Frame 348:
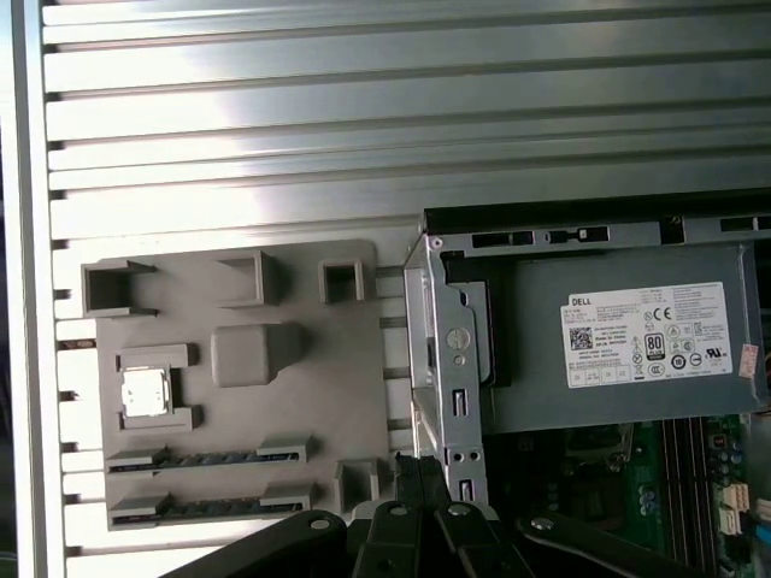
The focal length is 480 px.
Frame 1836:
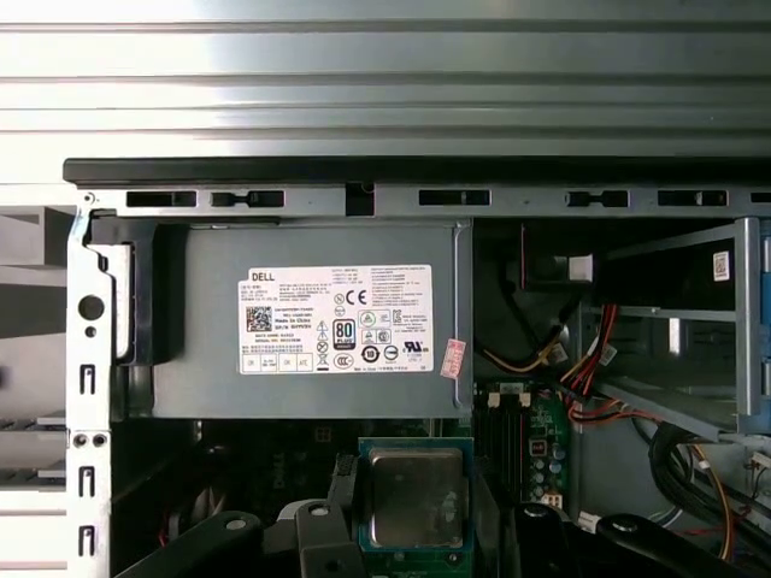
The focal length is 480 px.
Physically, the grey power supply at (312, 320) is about 11.5 cm in length.
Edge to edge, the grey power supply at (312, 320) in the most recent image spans 7.7 cm.
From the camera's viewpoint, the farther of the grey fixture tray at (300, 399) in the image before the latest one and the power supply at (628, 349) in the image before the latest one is the grey fixture tray.
